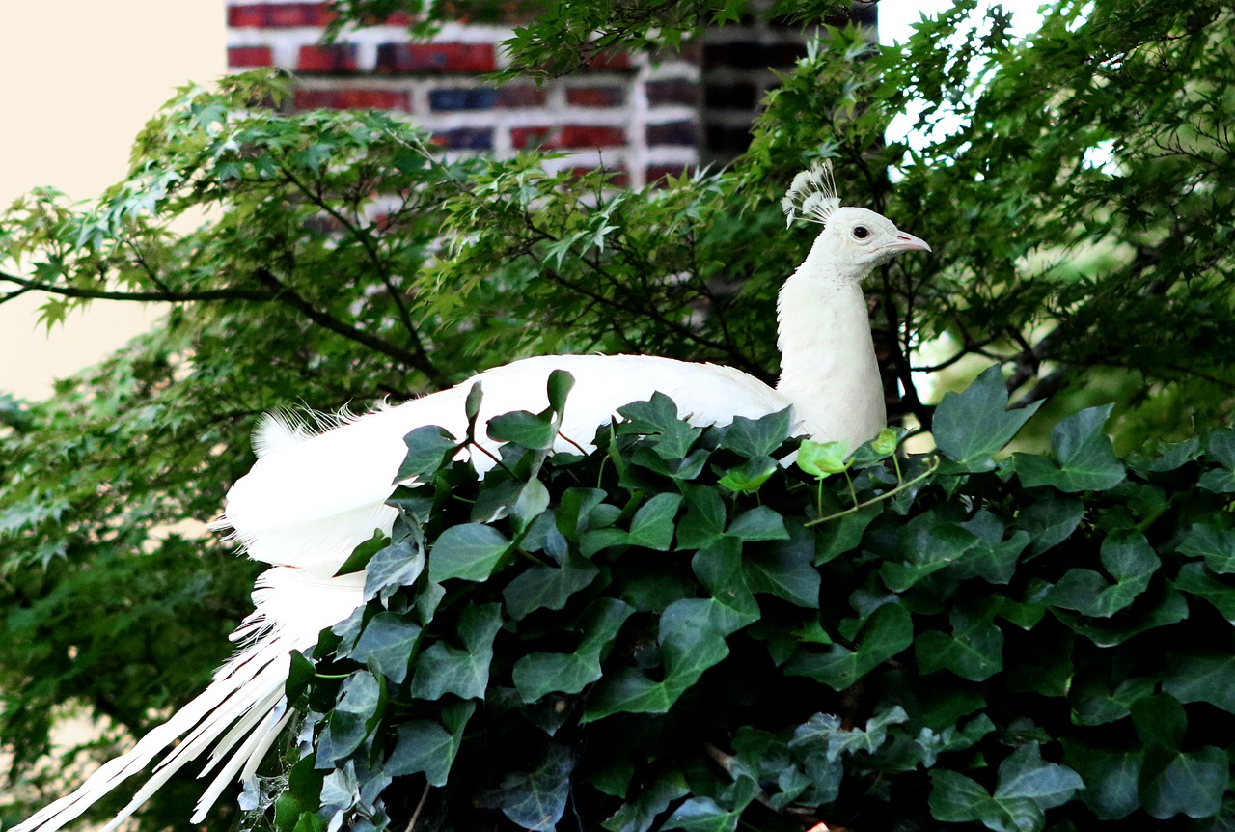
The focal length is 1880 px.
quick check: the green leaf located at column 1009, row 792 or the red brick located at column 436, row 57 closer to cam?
The green leaf
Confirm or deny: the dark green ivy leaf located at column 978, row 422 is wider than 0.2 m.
No
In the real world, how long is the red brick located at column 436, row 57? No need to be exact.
Approximately 0.2 m
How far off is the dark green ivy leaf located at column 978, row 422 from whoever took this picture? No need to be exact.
Approximately 1.7 m
